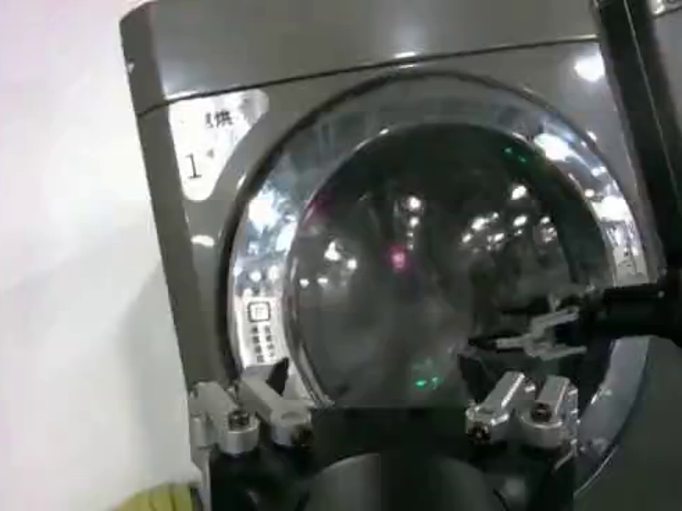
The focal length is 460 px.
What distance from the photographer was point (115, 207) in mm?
1150

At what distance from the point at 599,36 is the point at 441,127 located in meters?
0.282

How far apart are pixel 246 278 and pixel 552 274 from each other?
389 millimetres

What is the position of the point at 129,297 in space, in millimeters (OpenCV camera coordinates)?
(-516, 104, 1132)

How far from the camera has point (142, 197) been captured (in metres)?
1.167

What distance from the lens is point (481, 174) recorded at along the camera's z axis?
0.592m

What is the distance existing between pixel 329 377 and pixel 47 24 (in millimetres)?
1209

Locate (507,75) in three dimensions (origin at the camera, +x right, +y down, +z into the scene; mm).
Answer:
(218, -235, 590)

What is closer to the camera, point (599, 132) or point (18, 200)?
point (599, 132)

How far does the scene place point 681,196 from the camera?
67.2cm

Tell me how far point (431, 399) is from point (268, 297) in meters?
0.233

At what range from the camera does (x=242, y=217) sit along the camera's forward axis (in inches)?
20.74

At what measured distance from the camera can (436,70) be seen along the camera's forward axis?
56.9 cm

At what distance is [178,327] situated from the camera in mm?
537

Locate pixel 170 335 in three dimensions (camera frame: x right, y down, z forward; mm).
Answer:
(-421, 197, 1140)

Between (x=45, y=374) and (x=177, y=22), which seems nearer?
(x=177, y=22)

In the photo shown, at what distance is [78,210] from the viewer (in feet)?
3.730

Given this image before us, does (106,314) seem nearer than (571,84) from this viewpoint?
No

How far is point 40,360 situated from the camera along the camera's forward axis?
3.563 ft

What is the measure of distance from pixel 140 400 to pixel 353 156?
34.69 inches

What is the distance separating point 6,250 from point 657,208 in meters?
1.351
